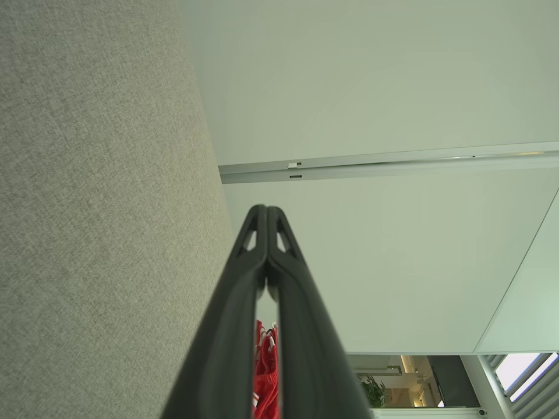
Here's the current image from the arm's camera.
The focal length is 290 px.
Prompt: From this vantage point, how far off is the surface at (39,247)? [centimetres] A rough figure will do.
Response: 14 cm

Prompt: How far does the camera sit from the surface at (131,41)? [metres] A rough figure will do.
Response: 0.22 m

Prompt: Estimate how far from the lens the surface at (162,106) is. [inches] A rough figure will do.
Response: 10 in

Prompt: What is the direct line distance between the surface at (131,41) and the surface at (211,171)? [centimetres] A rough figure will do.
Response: 22 cm

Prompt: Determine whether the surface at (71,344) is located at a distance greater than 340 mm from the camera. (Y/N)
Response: N

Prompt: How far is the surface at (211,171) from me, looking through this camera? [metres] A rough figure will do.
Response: 0.41 m

